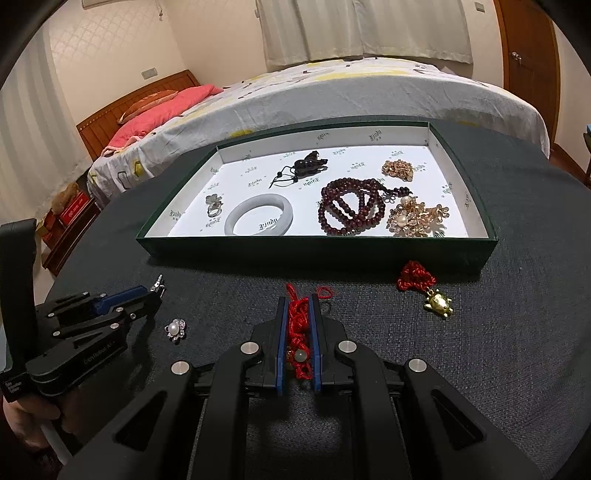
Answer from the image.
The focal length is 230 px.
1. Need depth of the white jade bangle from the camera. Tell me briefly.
19.9 cm or so.
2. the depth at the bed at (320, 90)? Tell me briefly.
Close to 42.2 cm.
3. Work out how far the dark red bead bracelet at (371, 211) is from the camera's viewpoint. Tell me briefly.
I'd say 18.9 cm.
